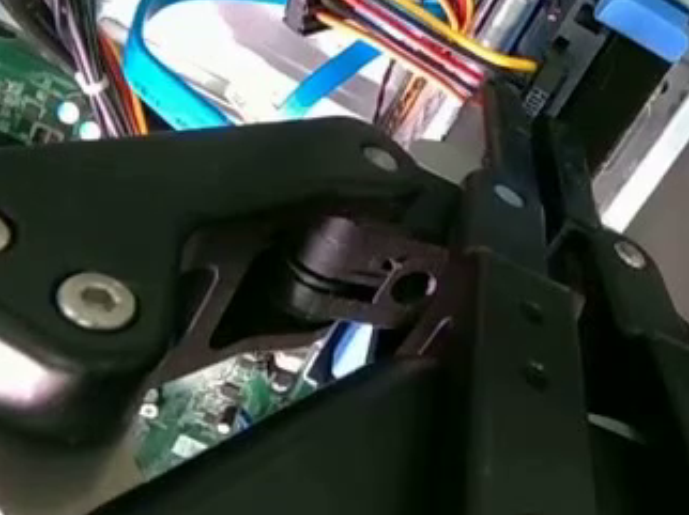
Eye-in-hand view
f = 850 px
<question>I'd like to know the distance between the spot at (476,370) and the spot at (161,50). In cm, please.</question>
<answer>26.4 centimetres</answer>
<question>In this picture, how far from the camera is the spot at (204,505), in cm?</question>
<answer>6.9 centimetres</answer>
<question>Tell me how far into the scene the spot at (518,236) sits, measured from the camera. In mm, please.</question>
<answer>112 millimetres</answer>
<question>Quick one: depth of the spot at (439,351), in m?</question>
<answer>0.095 metres</answer>
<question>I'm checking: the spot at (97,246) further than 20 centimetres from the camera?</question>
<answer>No</answer>
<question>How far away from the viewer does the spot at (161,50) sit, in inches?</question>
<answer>12.5 inches</answer>
